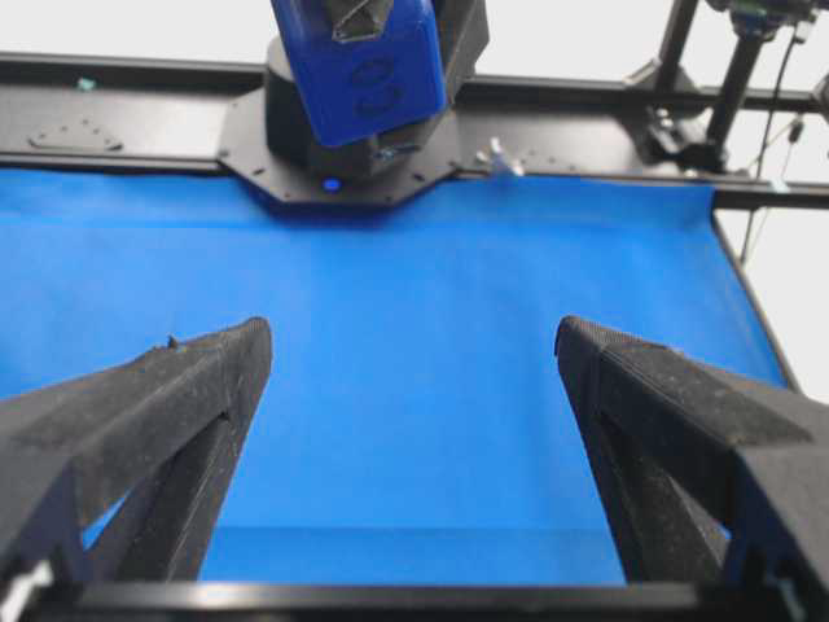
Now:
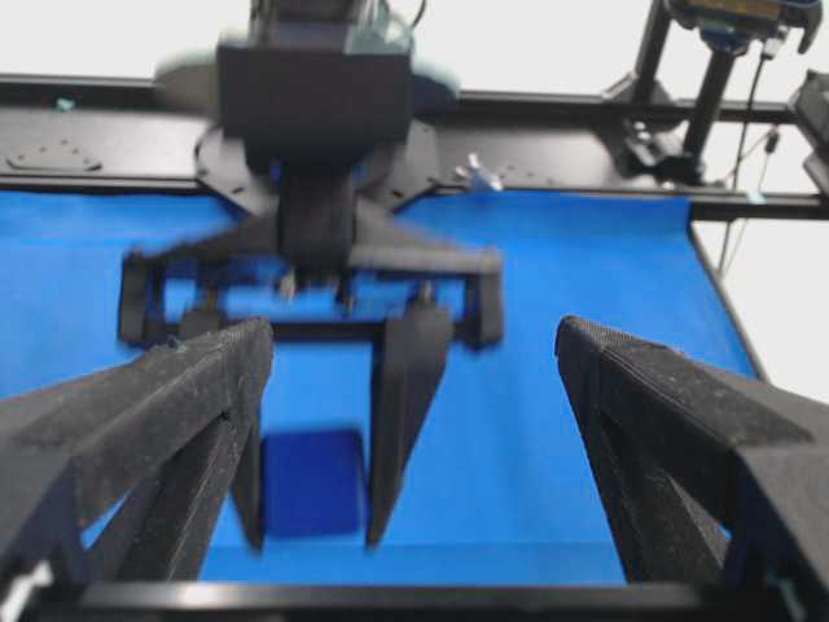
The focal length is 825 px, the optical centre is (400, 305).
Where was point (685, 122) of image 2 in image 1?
[709, 110]
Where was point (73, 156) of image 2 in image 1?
[94, 135]
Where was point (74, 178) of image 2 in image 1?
[95, 157]
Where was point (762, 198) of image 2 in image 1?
[785, 187]
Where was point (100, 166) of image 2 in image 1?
[121, 146]
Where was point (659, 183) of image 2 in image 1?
[682, 170]
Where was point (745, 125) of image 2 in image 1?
[770, 113]
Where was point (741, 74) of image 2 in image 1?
[767, 61]
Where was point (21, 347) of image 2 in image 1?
[42, 325]
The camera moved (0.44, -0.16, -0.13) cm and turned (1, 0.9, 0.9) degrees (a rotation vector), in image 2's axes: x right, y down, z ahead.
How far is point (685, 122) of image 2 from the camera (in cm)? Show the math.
Same point in image 1: (709, 110)
Lens distortion: small
With the camera's turn undone = (709, 110) rotated by (-1, -0.9, -0.9) degrees = (690, 122)
Disparity in x = 690 - 685 = 5 px, too small to triangulate
Depth by eye ~ 84.7 cm
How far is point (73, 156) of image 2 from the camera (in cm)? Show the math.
Same point in image 1: (94, 135)
Lens distortion: small
With the camera's turn undone = (94, 135) rotated by (-1, -0.9, -0.9) degrees = (78, 154)
Disparity in x = 78 - 73 = 5 px, too small to triangulate
Depth by eye ~ 72.4 cm
